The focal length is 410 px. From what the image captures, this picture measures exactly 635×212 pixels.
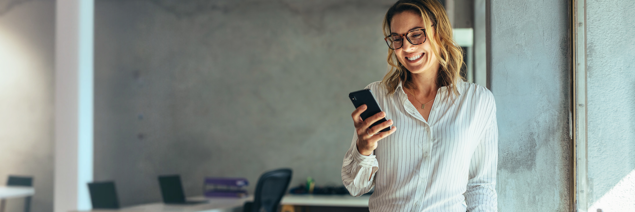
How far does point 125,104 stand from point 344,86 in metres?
2.70

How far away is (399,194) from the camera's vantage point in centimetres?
114

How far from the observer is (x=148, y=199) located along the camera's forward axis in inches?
192

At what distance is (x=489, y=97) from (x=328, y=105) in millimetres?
3363

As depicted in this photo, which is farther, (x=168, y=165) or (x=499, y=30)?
(x=168, y=165)

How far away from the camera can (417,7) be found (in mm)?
1143

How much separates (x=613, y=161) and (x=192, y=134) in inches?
169

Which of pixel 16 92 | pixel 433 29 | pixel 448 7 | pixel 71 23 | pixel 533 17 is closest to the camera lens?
pixel 433 29

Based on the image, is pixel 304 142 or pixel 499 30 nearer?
pixel 499 30

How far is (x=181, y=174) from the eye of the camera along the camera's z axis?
4.78 m

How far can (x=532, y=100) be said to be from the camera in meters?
1.37

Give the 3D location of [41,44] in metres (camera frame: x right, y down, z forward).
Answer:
(-2.94, -0.65, 4.32)

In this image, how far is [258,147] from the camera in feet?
15.3

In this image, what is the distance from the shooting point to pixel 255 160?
466cm

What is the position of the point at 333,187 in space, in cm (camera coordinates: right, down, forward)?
(17, 86, 429)

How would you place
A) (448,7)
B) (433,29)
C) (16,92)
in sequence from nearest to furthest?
1. (433,29)
2. (448,7)
3. (16,92)

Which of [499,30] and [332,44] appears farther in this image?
[332,44]

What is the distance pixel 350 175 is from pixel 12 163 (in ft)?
14.9

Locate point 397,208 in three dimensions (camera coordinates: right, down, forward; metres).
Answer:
(0.22, 0.29, 1.14)

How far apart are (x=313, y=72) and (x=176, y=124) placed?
1.76 metres

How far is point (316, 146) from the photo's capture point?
4539 millimetres

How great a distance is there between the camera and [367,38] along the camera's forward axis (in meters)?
4.50

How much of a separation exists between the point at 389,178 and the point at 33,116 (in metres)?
4.52
